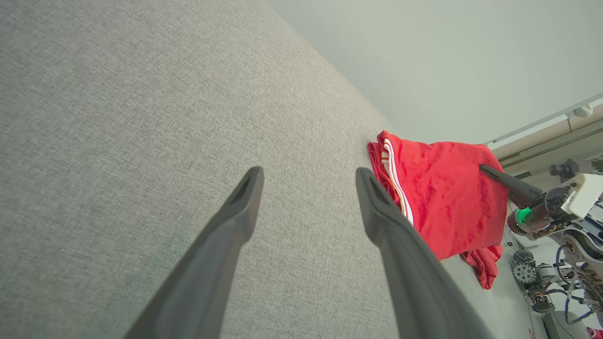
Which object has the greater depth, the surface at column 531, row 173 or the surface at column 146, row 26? The surface at column 531, row 173.
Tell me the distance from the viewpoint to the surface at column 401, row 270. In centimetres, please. ~6.4 cm.
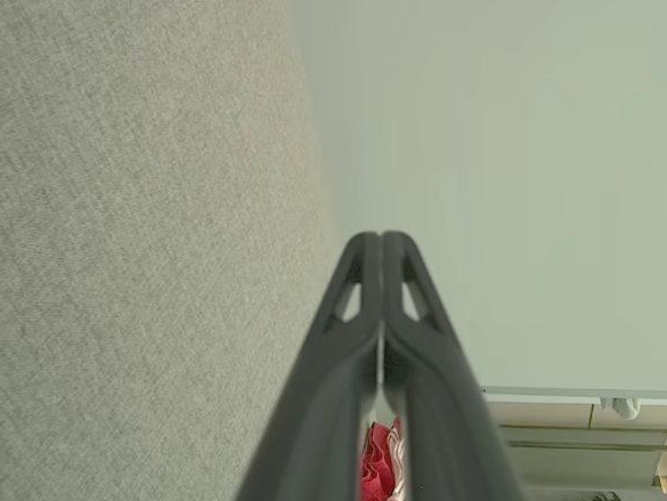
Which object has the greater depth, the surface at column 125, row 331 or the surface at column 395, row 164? The surface at column 395, row 164.
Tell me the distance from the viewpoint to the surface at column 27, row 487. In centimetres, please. ~16.8 cm.
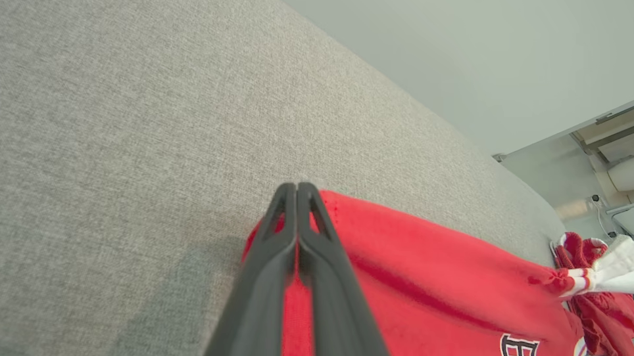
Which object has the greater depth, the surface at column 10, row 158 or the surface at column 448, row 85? The surface at column 448, row 85.
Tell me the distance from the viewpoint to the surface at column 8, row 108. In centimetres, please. ~11.0 cm.
